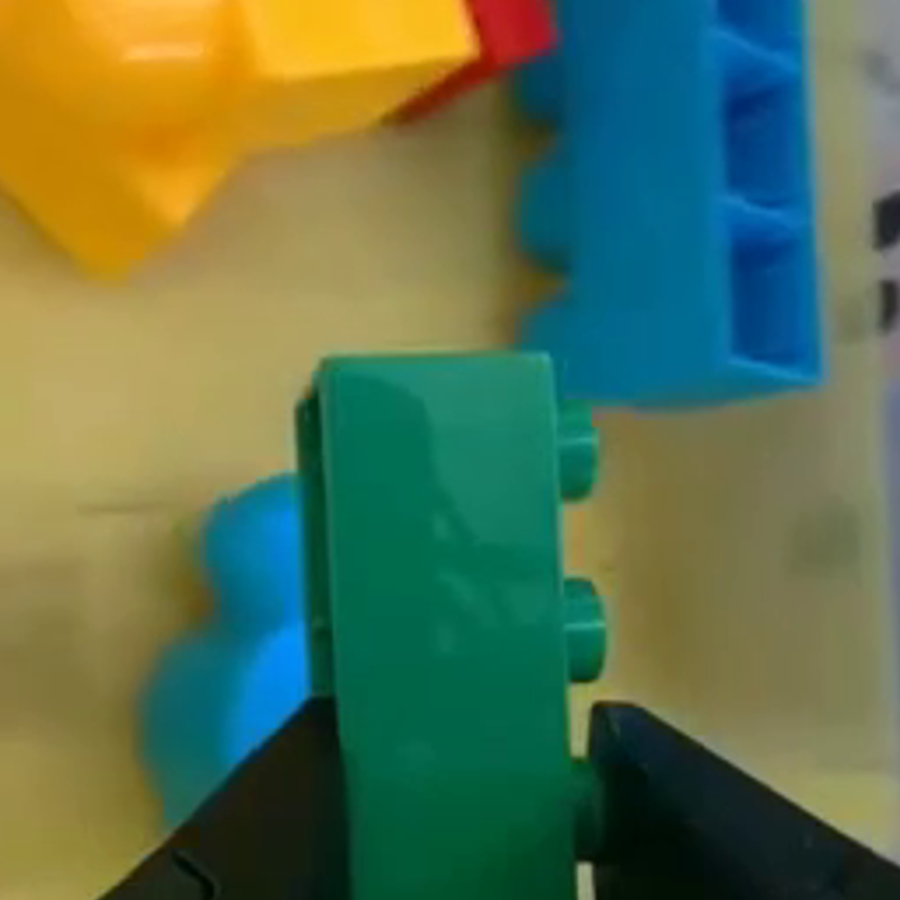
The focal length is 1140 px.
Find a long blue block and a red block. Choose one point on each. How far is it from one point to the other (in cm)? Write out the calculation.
Long blue block: at (667, 190), depth ≈ 21.4 cm
Red block: at (513, 8), depth ≈ 21.3 cm
Gap across the image ≈ 4.5 cm
Depth gap = 21.4 − 21.3 = 0.1 cm
Total distance = √(gap across the image² + depth gap²) = √(4.5² + 0.1²) = 4.5 cm
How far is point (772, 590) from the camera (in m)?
0.235
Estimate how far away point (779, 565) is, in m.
0.234
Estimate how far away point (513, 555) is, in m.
0.091
